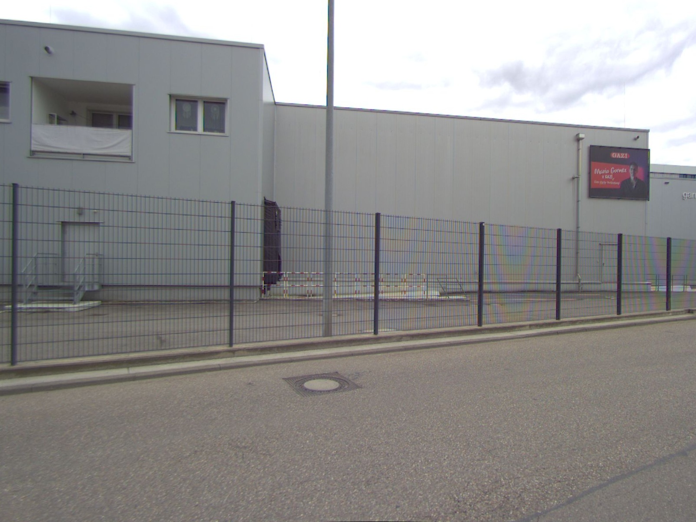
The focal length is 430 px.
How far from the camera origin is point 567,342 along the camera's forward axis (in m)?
7.70

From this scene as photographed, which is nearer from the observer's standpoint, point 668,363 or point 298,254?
point 668,363

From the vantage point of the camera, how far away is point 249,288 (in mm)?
17085

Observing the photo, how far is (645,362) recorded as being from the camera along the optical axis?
20.3 ft

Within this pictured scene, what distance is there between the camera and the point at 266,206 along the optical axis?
18.1 m

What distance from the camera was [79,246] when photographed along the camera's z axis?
653 inches

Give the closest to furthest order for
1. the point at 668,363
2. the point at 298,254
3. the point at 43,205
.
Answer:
the point at 668,363 < the point at 43,205 < the point at 298,254

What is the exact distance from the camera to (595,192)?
971 inches

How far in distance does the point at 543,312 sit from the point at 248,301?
33.1ft

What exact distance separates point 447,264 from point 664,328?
48.5ft

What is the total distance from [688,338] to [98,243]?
1813cm

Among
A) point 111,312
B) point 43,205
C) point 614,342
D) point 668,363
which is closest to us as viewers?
point 668,363

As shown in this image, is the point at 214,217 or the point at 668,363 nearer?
the point at 668,363

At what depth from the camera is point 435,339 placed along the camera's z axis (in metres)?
7.60

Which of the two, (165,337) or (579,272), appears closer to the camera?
(165,337)

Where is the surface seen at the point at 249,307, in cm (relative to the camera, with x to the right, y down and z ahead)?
(-315, 146, 1411)

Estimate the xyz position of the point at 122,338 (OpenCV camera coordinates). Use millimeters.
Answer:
(-3812, 1275, 7589)

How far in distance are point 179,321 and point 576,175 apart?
76.6ft

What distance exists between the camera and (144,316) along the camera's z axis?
11.5 metres

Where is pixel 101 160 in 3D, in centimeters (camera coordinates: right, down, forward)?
(-896, -352, 1638)

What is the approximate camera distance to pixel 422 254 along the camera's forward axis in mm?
23717

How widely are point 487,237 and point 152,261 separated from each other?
56.0ft

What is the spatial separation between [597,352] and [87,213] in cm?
1691
